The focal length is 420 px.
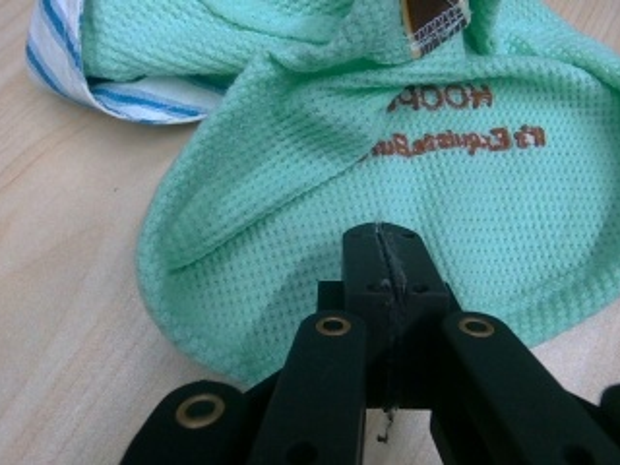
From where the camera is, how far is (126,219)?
119 mm

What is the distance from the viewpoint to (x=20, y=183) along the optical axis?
12.3 centimetres

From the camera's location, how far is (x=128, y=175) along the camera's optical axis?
4.88 inches

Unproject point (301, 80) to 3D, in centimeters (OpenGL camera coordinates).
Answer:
(-0.2, 4.3, -11.8)

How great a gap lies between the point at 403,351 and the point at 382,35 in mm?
88

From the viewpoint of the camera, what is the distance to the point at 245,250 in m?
0.098

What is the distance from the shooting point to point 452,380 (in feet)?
0.210

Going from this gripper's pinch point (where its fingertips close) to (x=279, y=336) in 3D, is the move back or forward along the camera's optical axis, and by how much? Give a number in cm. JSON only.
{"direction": "back", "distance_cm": 2.2}

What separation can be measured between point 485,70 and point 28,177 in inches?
5.43

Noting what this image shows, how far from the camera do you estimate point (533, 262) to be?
0.377 ft

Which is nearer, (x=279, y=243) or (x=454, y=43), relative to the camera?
(x=279, y=243)

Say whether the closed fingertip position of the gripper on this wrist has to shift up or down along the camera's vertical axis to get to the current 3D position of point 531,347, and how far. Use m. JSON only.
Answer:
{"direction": "down", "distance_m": 0.023}

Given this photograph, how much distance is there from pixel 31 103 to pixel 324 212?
96 millimetres

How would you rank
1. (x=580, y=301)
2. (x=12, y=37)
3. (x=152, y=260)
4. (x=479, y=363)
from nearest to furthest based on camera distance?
(x=479, y=363)
(x=152, y=260)
(x=580, y=301)
(x=12, y=37)

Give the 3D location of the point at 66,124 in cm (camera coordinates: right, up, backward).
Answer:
(-7.1, 3.2, -12.9)

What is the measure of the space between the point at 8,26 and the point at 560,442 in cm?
18.0

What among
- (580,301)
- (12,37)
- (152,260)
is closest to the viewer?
(152,260)

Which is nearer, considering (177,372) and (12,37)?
(177,372)

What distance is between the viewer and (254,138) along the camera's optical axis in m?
0.102

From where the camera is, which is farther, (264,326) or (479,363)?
(264,326)

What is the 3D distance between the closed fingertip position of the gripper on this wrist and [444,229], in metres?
0.021

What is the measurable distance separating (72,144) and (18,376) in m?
0.064

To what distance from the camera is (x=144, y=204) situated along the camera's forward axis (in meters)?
0.121

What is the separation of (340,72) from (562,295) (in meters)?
0.088

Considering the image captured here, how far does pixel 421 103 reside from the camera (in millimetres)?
128

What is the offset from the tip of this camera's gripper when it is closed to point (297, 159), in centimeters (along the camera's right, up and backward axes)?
(-2.1, 2.8, -0.7)

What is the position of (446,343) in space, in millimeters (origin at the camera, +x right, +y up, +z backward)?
(22, -18, -66)
